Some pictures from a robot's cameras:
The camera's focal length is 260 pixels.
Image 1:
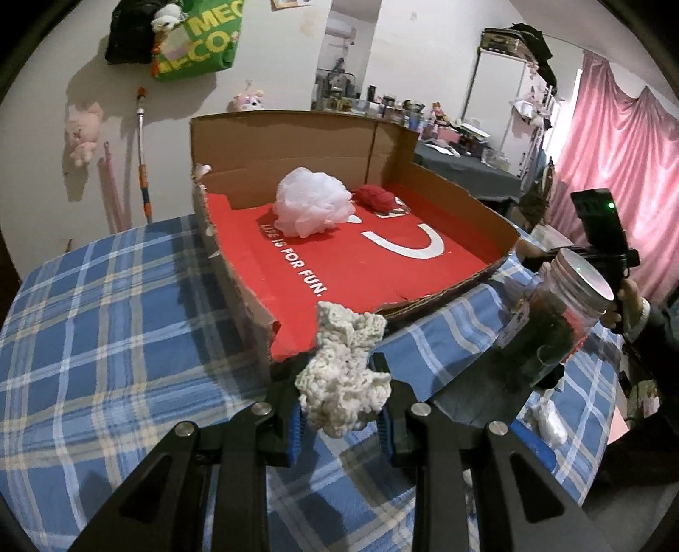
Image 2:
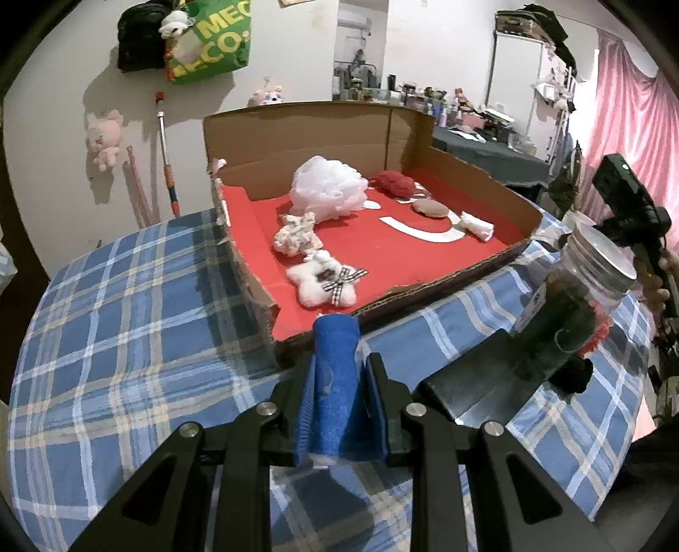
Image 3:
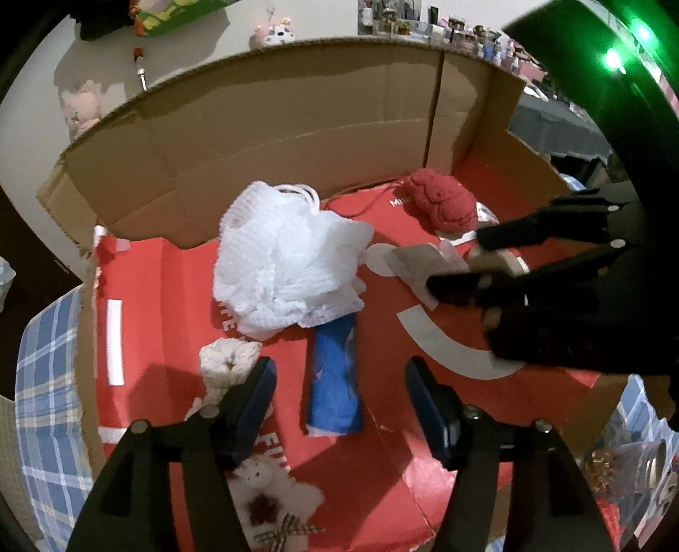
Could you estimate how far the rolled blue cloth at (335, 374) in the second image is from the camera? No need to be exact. 111 millimeters.
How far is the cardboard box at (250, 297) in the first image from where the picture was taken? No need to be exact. 136 millimeters.
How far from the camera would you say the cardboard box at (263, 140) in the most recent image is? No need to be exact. 151 millimeters.
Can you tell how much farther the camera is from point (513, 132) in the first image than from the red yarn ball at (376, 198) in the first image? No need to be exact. 939 millimeters.
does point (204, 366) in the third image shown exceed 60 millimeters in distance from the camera Yes.
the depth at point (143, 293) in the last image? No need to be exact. 145 millimeters.
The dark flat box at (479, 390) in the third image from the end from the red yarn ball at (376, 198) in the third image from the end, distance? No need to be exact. 338 millimeters.
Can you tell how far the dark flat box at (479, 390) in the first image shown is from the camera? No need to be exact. 112 millimeters.
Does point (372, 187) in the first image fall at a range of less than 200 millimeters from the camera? No.
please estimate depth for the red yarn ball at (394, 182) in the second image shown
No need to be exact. 370 millimeters.
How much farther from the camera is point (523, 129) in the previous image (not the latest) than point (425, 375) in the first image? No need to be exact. 1026 millimeters.
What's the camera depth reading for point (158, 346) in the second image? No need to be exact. 170 millimeters.
